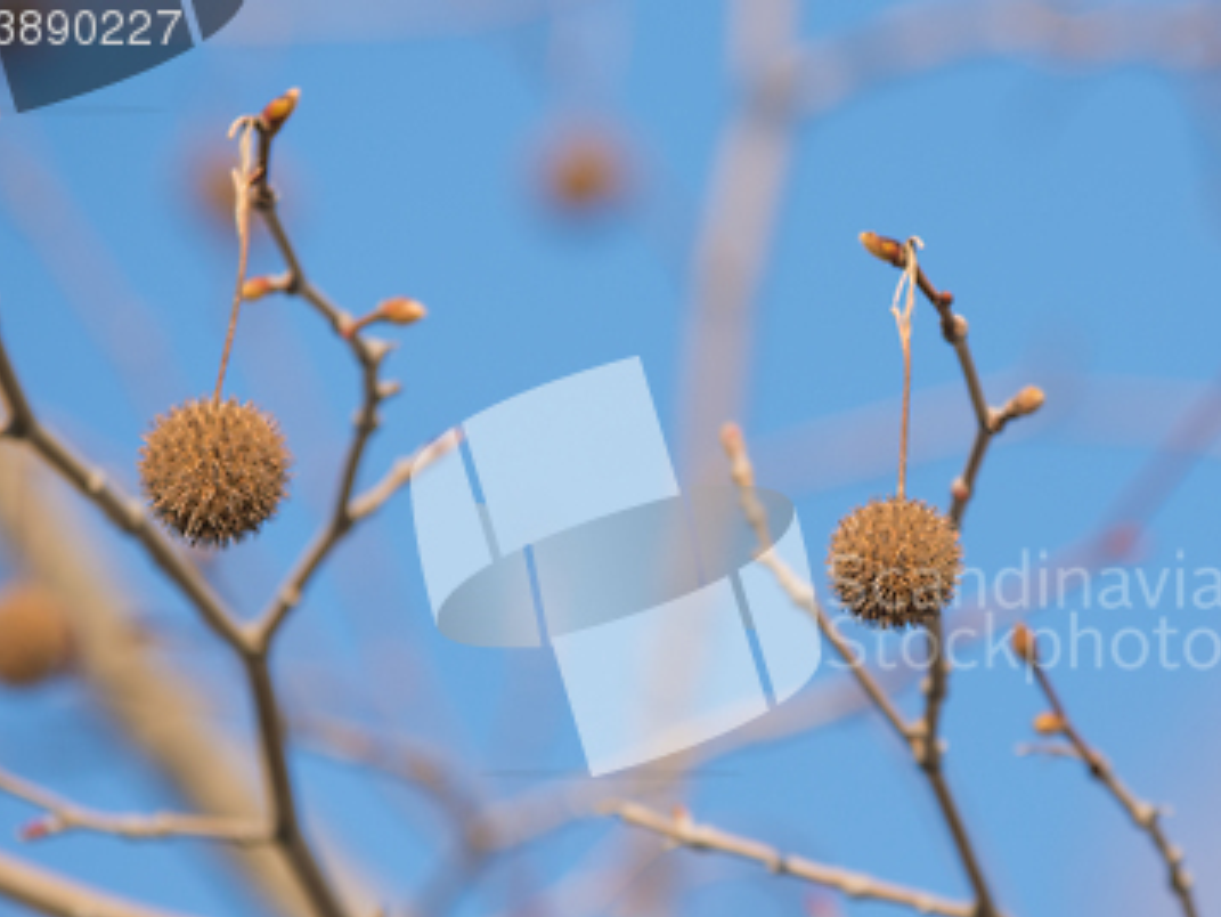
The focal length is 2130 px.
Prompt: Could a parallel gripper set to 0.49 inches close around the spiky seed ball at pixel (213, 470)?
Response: no

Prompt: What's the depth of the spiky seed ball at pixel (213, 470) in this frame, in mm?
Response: approximately 443 millimeters

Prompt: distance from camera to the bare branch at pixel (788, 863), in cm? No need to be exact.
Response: approximately 48 centimeters

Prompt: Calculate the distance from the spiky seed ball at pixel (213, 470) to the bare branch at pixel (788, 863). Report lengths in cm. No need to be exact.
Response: approximately 15 centimeters

